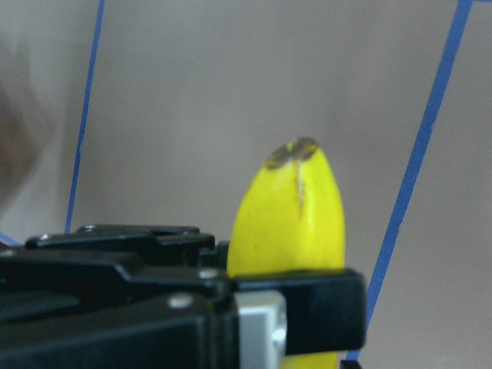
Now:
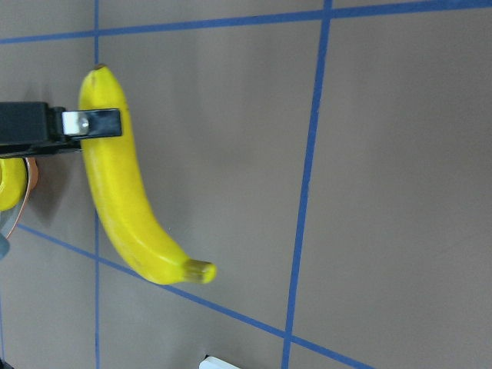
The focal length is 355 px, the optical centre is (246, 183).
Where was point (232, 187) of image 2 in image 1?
hidden
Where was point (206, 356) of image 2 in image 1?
out of view
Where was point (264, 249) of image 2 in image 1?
hidden
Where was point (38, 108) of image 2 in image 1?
moved
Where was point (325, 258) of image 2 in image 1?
[407, 334]
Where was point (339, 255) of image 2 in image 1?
[430, 333]
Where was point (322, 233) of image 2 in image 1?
[408, 298]
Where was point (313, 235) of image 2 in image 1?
[393, 299]
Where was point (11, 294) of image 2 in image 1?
out of view
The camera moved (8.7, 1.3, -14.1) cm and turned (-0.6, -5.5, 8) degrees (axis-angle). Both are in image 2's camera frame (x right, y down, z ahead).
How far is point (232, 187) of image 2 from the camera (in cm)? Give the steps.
In image 1: hidden, so can't triangulate
Depth ~ 48.8 cm
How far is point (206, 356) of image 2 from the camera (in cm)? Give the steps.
In image 1: out of view, so can't triangulate
Depth ~ 55.6 cm
